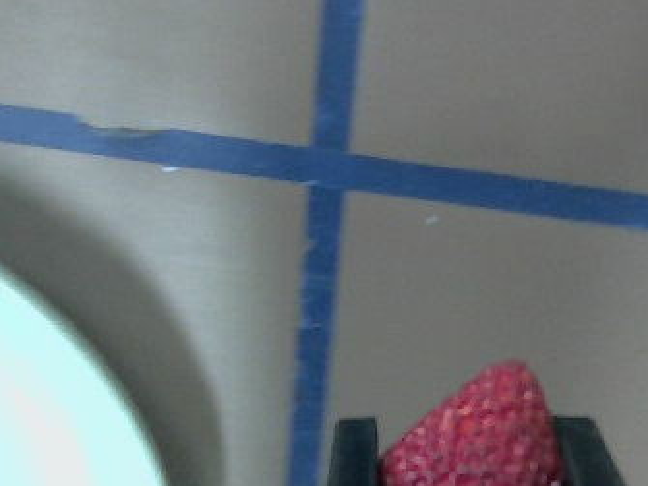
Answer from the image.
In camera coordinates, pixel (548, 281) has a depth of 23.5 centimeters.
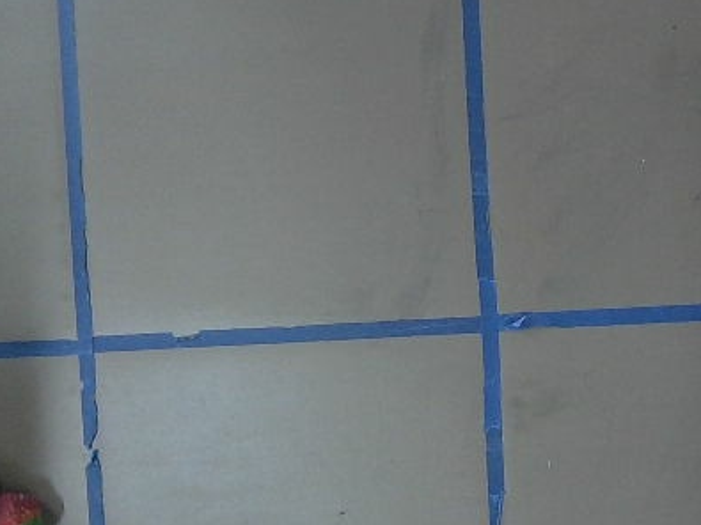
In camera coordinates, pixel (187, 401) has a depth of 50.2 centimeters.
